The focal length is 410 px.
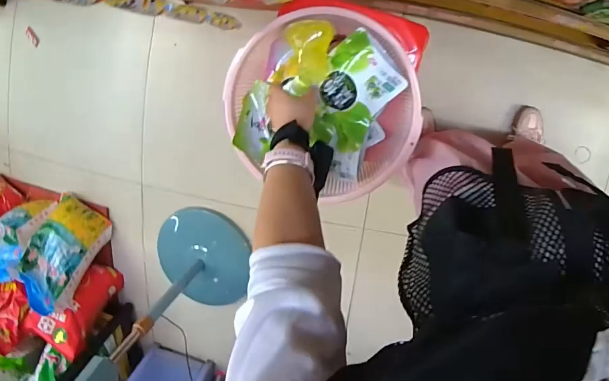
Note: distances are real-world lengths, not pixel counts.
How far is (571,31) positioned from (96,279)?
175.3cm

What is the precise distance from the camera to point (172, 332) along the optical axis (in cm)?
157.3

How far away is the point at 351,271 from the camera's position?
134.1cm

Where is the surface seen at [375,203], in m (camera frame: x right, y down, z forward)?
(0.222, 0.039, 1.274)

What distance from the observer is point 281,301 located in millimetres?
301

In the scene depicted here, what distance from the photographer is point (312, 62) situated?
639mm

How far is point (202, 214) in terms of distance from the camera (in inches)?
59.22

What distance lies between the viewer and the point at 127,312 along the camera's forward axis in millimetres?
1514

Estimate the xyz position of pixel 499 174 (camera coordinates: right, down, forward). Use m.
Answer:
(0.234, -0.018, 0.459)

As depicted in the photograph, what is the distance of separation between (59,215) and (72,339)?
1.387ft

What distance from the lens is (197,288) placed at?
1335mm

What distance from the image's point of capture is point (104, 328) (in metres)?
1.388

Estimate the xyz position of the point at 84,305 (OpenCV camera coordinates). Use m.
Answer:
(-0.823, 0.417, 1.319)

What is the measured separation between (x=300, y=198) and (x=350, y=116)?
0.285m

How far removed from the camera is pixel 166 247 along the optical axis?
146.7cm
